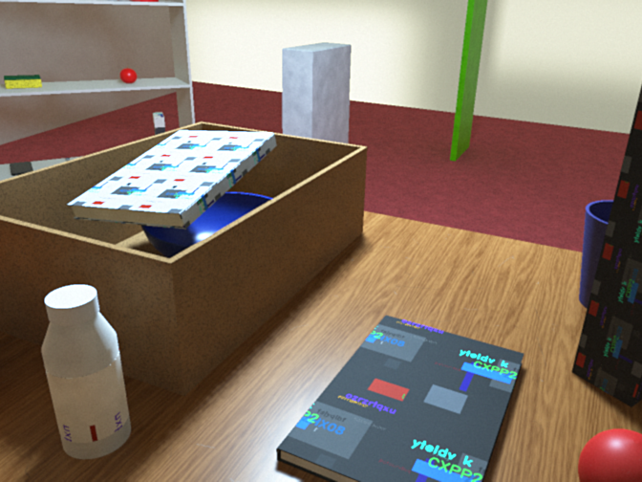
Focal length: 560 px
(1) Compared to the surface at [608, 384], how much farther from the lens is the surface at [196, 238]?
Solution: 0.257m
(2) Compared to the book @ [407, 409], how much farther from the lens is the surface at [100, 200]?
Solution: 0.141m
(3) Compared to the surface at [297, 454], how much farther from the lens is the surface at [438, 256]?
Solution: 0.316m
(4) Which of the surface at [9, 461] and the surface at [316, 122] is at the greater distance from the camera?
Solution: the surface at [316, 122]
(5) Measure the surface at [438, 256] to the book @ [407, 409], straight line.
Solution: 0.308m
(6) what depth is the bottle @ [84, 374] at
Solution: 0.375m
